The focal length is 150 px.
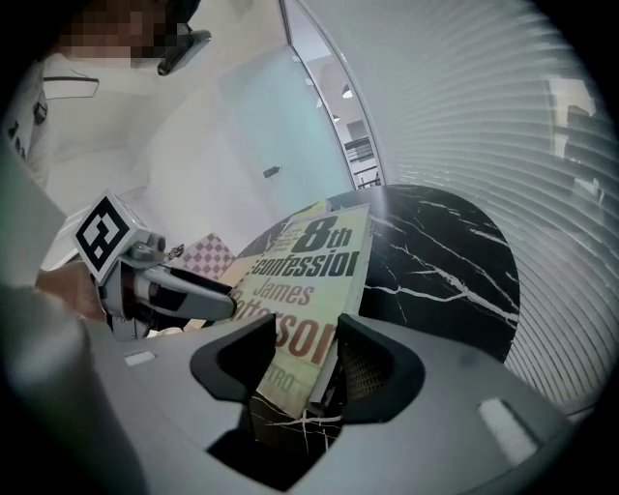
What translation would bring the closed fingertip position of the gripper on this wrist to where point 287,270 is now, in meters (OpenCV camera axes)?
(-0.015, -0.028, 0.033)

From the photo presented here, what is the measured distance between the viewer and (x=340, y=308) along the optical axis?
9.7cm

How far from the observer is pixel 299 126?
132.1 centimetres

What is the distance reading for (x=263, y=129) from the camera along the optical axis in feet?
4.330

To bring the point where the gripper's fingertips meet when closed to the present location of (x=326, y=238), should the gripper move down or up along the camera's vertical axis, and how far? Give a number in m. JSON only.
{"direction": "up", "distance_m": 0.059}

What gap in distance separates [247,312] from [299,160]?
66.70 inches

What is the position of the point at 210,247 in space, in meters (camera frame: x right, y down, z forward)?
(-1.007, 0.029, 1.313)

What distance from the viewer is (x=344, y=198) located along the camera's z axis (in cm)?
48.8

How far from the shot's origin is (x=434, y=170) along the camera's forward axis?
36.8 centimetres

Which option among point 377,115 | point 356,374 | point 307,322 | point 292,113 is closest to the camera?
point 356,374

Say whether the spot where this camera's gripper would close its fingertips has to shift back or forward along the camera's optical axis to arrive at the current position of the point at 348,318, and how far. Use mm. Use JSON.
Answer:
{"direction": "back", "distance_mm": 25}

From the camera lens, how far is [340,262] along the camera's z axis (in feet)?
0.397

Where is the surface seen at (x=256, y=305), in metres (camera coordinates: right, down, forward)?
(-0.055, 0.064, 0.140)

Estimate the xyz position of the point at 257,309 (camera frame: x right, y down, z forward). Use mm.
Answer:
(-52, 66, 135)

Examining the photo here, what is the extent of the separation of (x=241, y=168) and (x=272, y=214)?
0.669m

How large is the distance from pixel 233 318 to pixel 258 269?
6.7 cm

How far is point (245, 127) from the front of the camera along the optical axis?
4.253 ft

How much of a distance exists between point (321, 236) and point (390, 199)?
28.5cm

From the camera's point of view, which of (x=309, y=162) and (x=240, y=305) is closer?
(x=240, y=305)

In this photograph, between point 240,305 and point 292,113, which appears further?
point 292,113

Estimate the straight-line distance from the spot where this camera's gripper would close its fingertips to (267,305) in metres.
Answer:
0.044

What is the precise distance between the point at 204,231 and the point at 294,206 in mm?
1424

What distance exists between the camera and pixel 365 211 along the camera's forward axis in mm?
153

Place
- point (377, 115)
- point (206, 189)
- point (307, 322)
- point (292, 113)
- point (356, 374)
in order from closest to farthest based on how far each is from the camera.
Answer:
point (356, 374) → point (307, 322) → point (377, 115) → point (292, 113) → point (206, 189)

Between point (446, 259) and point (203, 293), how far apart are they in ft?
0.885

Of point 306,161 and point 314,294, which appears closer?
point 314,294

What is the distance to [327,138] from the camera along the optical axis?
1391 mm
